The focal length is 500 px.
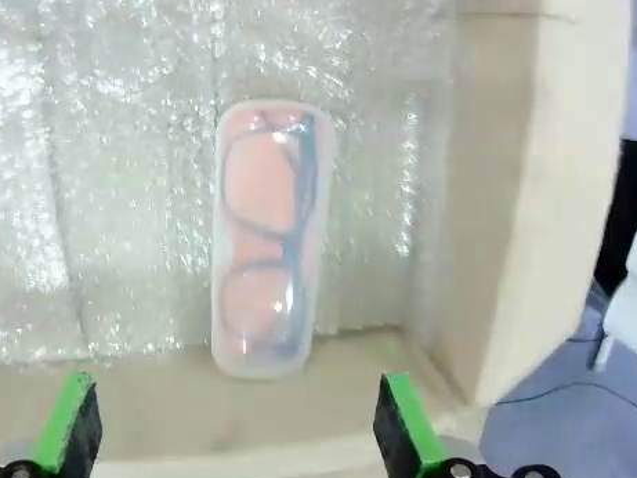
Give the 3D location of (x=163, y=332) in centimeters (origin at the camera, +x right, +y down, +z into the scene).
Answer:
(-9.7, 5.9, 30.0)

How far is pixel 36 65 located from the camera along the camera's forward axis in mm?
222

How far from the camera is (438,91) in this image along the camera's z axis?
0.265 metres

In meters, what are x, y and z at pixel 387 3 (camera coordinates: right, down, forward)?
(0.040, -0.129, 0.252)

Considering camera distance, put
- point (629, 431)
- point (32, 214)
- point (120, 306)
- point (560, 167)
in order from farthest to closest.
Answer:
point (629, 431) > point (120, 306) > point (32, 214) > point (560, 167)

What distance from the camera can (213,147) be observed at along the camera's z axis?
26.5 cm

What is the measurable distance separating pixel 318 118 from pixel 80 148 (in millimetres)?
129

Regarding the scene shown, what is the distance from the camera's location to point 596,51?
0.200m

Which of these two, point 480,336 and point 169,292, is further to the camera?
point 169,292

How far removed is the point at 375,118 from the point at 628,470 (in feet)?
6.972

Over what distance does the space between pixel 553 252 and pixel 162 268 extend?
21.9 cm

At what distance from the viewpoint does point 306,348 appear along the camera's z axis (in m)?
0.289

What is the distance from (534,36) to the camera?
0.193 meters

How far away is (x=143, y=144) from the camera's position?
10.02 inches

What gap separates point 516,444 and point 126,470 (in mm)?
1870

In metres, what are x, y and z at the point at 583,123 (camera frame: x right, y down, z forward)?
(0.128, -0.056, 0.214)

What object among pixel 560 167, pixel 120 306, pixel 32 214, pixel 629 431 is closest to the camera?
pixel 560 167

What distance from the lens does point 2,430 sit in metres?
0.232

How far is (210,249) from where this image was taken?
0.939 ft

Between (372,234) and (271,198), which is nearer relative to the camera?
(271,198)

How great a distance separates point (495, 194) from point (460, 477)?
17.1 centimetres

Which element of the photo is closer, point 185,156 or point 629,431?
point 185,156

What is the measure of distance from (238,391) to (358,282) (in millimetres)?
102
